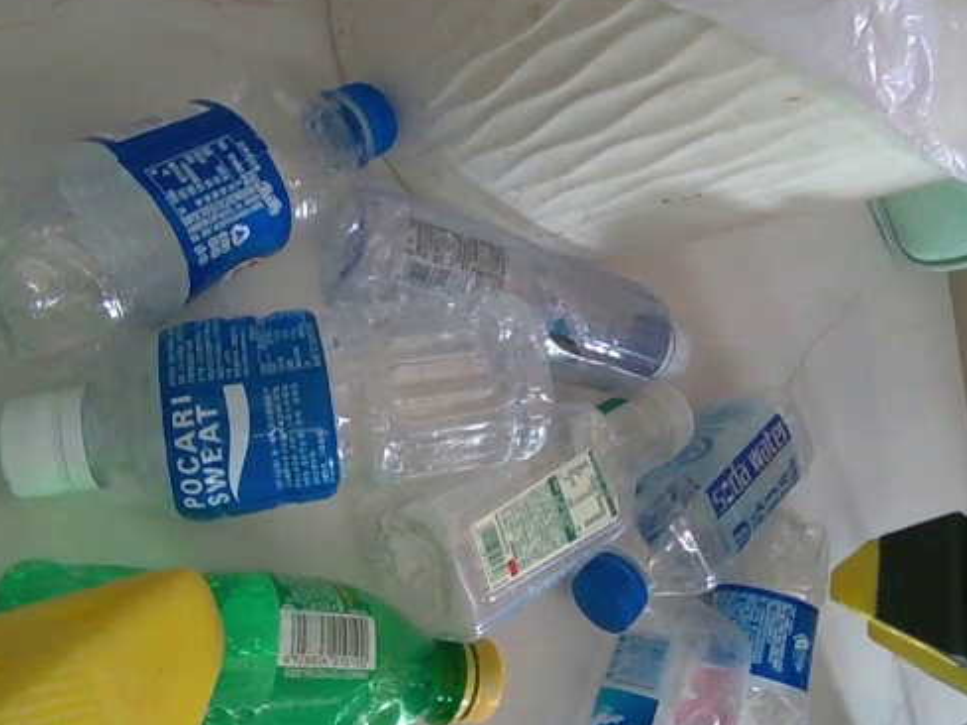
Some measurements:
If the robot turned its wrist camera as little as possible so that the Pocari bottle at [244, 413] ended up dead centre, would it turn right or left? Format: JSON

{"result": "left"}

If the arm drove the camera straight at either of the blue cap at [611, 587] or the Pocari bottle at [244, 413] at the same speed, which would leave less time to stop before impact? Format: JSON

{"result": "the Pocari bottle"}

Pulling a blind down over this picture from the top, which disappears first: the blue cap at [611, 587] or the Pocari bottle at [244, 413]? Format: JSON

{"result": "the Pocari bottle"}

If the image were rotated a full 360 degrees, which side would the Pocari bottle at [244, 413] be on, right or left? Format: JSON

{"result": "left"}

With one ping from a sonar on the camera, would it pick up the echo off the Pocari bottle at [244, 413] before the one off the blue cap at [611, 587]? Format: JSON

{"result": "yes"}

